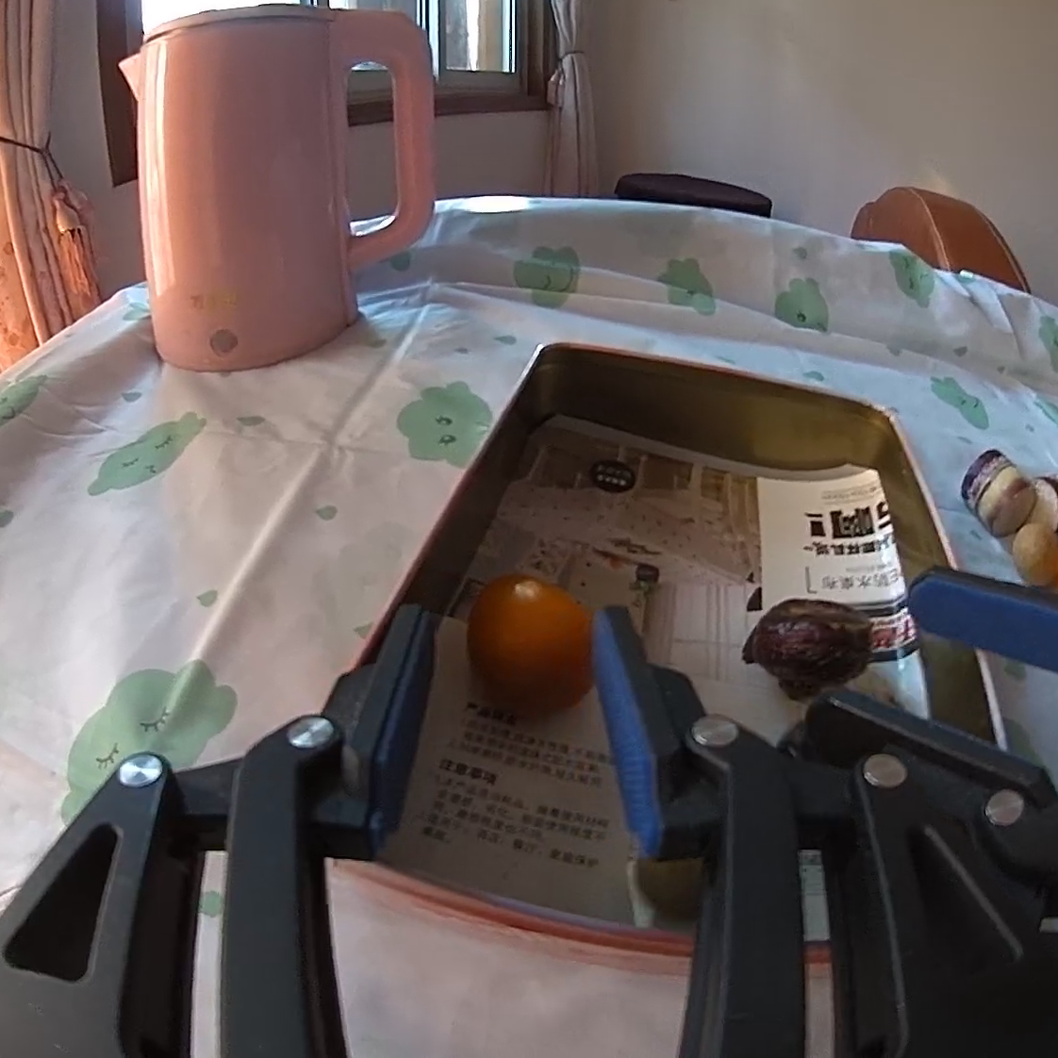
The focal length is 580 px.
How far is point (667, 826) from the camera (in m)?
0.063
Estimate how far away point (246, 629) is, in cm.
16.6
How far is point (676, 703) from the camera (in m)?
0.086
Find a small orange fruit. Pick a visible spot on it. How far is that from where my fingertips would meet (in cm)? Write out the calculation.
Where the fingertips would meet: at (509, 629), depth ~ 13.1 cm
Small orange fruit: at (529, 631), depth ~ 13.6 cm
Forward = object depth - fingertip depth = 13.6 - 13.1 = 0.5 cm
Right of the fingertips ~ 0.5 cm
Down from the fingertips ~ 0.2 cm
Total distance = sqrt(forward**2 + right**2 + down**2) = sqrt(0.5**2 + 0.5**2 + 0.2**2) = 0.7 cm
